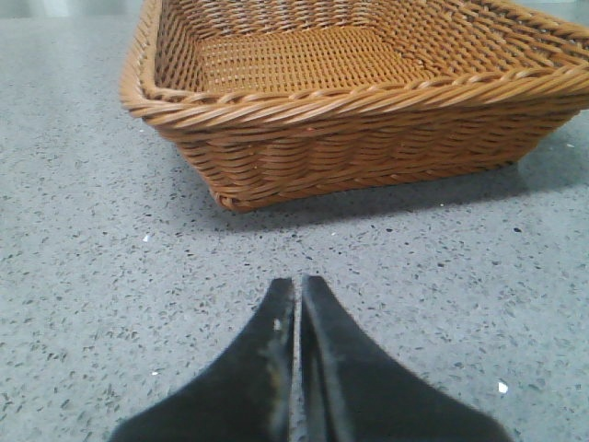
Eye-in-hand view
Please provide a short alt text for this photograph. Empty wicker basket on a speckled grey surface
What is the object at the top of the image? It is an empty brown woven basket.
Which sits in front relative to the camera, pixel (326, 369) or the brown basket seen at (350, 138)? pixel (326, 369)
Estimate the depth separation of pixel (307, 165) relative to pixel (222, 383). (in mm) Number only. 138
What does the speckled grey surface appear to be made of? Stone, possibly granite
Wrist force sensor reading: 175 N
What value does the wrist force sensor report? 175 N
